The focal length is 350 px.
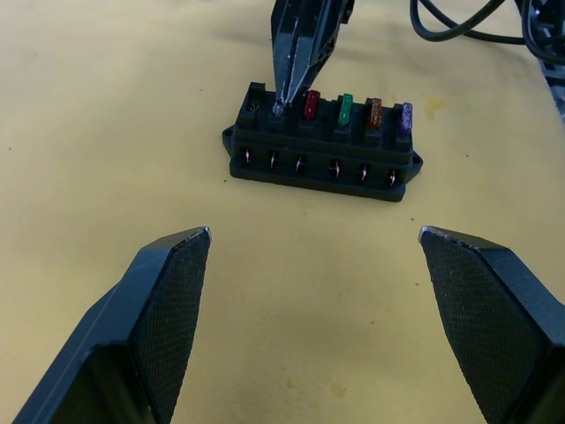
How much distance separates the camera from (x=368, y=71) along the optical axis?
252 mm

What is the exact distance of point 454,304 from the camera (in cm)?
8.5

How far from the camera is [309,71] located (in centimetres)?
17.2

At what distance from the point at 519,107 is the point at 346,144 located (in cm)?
15.9

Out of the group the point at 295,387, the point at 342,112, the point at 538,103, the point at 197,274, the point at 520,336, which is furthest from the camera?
the point at 538,103

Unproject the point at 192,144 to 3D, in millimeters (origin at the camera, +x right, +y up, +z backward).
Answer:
(-54, 39, -204)

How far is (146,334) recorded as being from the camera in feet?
0.203

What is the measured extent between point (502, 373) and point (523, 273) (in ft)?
0.065

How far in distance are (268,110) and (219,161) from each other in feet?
0.131

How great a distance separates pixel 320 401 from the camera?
0.126m

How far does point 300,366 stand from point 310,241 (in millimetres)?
59

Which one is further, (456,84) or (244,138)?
(456,84)

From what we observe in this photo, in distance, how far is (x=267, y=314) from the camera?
0.143m

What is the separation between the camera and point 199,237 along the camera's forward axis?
9.8cm

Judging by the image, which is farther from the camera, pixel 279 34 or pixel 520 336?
pixel 279 34

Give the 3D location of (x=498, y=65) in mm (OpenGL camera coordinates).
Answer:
(169, 115, -274)

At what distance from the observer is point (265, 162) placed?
0.189m

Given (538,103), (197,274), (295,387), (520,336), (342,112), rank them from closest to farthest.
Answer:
(520,336)
(197,274)
(295,387)
(342,112)
(538,103)

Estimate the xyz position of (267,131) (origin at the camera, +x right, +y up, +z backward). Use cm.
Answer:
(-0.8, 4.1, -17.8)

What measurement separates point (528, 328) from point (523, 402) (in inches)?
0.56

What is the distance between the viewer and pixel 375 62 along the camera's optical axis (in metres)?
0.259

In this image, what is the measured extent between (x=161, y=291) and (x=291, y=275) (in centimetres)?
9.5

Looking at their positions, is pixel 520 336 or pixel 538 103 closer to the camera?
pixel 520 336
